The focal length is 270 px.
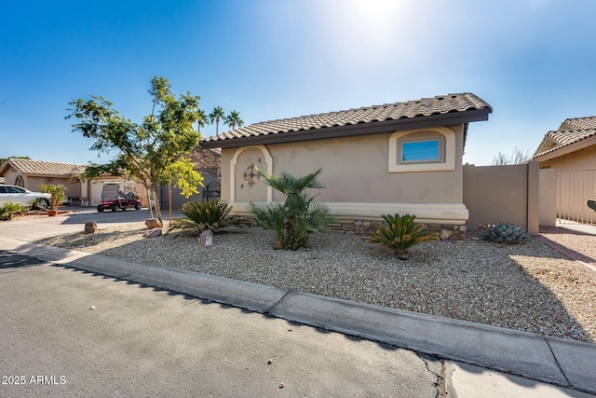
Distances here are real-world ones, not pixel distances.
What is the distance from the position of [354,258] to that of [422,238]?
53.7 inches

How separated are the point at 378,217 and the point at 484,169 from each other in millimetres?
3805

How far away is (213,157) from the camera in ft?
58.5

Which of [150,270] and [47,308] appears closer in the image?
[47,308]

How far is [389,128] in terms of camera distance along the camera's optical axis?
22.9 ft

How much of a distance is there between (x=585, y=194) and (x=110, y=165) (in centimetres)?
1671

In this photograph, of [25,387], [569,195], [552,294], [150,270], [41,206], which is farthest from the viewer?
[41,206]

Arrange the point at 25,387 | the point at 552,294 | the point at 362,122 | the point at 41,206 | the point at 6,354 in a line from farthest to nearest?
the point at 41,206 > the point at 362,122 > the point at 552,294 > the point at 6,354 > the point at 25,387

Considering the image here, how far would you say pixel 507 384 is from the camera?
90.4 inches

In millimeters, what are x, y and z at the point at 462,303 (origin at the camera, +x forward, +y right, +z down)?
(3564, 2168, 1376)

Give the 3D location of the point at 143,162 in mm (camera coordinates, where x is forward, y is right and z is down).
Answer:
(9734, -5551, -1308)

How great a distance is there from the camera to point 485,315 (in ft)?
10.8

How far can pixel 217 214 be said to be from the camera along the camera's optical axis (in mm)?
7895

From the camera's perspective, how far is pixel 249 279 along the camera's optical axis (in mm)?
4668

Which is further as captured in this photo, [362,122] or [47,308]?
[362,122]

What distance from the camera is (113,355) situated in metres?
2.69

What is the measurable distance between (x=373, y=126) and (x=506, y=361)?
5.73 m

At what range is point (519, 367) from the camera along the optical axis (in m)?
2.49

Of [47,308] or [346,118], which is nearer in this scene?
[47,308]

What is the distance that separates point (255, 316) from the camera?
356cm

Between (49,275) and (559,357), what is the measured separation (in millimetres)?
7849

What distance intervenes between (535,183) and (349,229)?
5.36 meters

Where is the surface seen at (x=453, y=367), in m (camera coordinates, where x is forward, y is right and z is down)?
(2.52, 1.44, 1.57)
